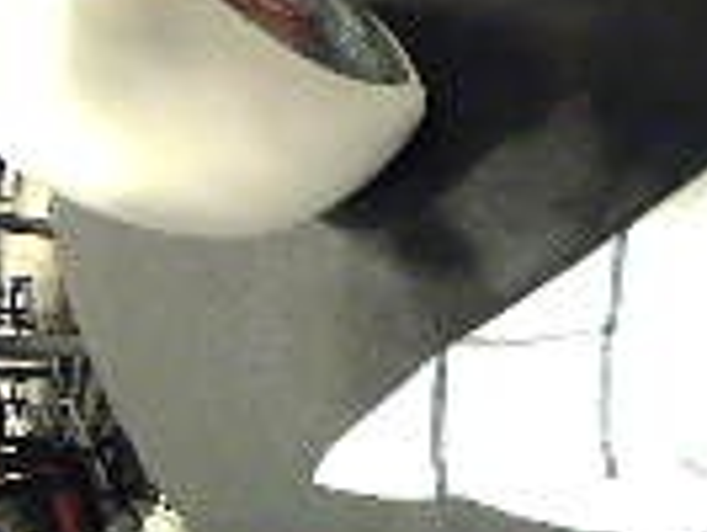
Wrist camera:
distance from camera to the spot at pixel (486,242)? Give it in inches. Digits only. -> 5.7
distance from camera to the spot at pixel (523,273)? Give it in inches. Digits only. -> 5.4
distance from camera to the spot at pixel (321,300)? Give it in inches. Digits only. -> 7.5
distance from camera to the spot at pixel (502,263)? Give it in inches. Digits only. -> 5.5
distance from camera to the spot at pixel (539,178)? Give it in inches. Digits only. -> 5.1
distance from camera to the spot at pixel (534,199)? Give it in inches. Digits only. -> 5.2
